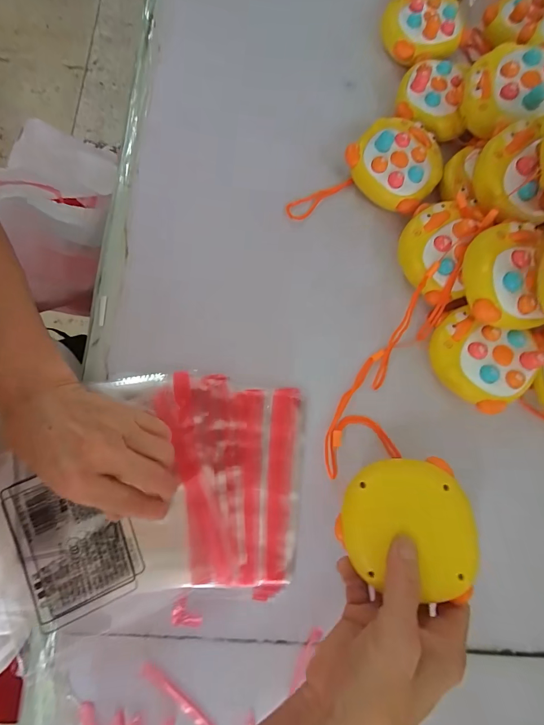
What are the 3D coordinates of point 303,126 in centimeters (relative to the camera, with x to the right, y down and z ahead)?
(6.6, -52.6, 71.6)

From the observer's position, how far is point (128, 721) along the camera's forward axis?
24.7 centimetres

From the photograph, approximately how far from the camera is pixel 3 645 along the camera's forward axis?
265 mm

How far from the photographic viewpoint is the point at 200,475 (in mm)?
273

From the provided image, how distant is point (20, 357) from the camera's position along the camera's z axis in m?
0.227

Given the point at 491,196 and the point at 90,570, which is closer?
the point at 90,570

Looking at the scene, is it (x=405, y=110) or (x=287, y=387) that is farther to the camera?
(x=405, y=110)

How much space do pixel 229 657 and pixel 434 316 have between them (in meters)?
0.329

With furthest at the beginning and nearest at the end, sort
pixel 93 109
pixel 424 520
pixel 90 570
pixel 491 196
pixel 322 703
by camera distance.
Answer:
1. pixel 93 109
2. pixel 491 196
3. pixel 90 570
4. pixel 424 520
5. pixel 322 703

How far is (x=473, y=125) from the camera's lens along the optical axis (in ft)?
1.045

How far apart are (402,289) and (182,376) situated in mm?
218

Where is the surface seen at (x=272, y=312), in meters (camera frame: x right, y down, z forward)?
(-0.002, -0.053, 0.338)

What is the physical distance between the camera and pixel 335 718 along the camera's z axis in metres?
0.172

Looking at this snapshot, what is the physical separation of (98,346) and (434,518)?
0.970 feet

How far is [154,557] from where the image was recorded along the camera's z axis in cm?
25.3

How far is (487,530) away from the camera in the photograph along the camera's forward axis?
28.6cm

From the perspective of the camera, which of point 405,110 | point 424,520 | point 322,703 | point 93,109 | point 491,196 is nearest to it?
point 322,703

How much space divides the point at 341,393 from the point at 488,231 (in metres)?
0.177

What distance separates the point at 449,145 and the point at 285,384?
31.1 centimetres

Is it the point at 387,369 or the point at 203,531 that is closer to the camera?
the point at 203,531

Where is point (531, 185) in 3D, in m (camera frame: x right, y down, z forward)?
(0.213, -0.146, 0.277)

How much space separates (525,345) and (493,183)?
14.0 centimetres

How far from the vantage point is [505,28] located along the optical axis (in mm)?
360
